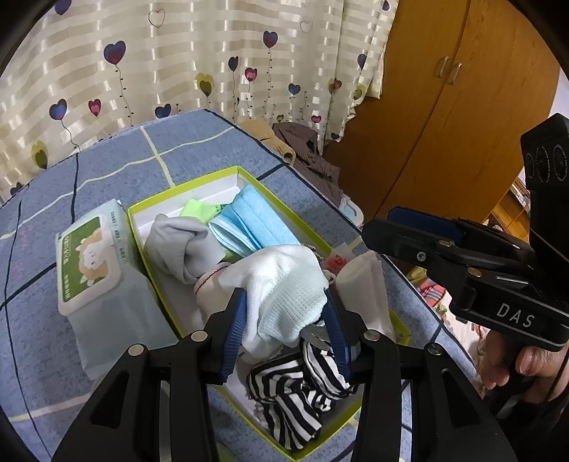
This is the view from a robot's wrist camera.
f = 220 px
- From where this photo was taken, how far away is the black-and-white striped cloth at (x=299, y=395)? Reply in plain English.
- It's about 11.8 centimeters away.
- I want the one farther from the camera, the grey sock at (x=181, y=242) or the blue checked table cover at (x=178, y=149). Reply in plain English.
- I'd go with the blue checked table cover.
- distance camera the blue face mask at (x=249, y=220)
Reply in plain English.
- I'd say 17.4 centimeters.
- how far is it the white folded cloth at (x=366, y=284) to the white knit glove at (x=285, y=281)
Reply in plain English.
- roughly 7.4 centimeters
- Please verify whether the lens is less than 30 centimeters from the spot at pixel (x=222, y=278). Write 1 for yes and 0 for no.
- 1
- distance camera the white knit glove at (x=285, y=281)
Reply in plain English.
- Roughly 12.0 centimeters from the viewpoint.
